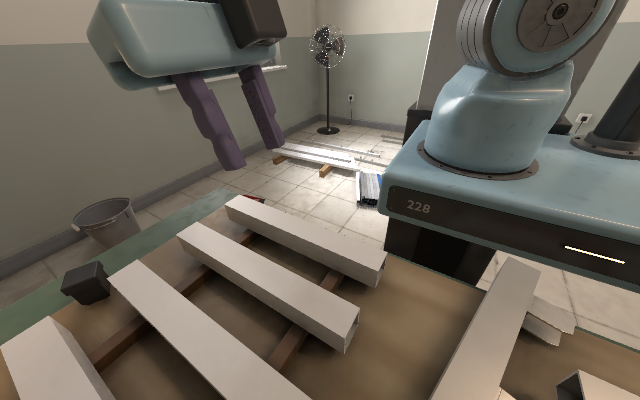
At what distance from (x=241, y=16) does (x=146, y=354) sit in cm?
25.5

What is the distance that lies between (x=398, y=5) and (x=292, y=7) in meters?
1.161

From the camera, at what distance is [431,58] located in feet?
1.555

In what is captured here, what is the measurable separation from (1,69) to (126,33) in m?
1.897

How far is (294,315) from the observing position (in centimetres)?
18.1

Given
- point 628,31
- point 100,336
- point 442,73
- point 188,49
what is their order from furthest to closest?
point 628,31
point 442,73
point 100,336
point 188,49

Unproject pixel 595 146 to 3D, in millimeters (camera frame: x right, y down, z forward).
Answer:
(427, -83, 356)

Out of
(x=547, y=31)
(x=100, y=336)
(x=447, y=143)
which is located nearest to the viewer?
(x=100, y=336)

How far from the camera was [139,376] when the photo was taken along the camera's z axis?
0.564 ft

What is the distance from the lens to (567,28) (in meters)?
0.225

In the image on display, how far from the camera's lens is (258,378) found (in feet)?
0.451

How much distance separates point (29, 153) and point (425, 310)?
2.062m

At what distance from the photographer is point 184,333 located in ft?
0.526

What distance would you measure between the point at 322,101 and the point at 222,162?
3.652 meters

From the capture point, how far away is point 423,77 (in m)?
0.498

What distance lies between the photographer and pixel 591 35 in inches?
9.16

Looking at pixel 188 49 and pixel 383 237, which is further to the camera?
pixel 383 237

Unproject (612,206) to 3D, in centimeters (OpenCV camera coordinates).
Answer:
(31.8, 0.7, 25.0)

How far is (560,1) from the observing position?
0.215 metres

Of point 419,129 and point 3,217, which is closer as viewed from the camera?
point 419,129

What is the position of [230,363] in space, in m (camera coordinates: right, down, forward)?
(-0.056, 0.103, 0.144)

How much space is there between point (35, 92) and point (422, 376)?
6.783 feet

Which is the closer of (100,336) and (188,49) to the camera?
(188,49)
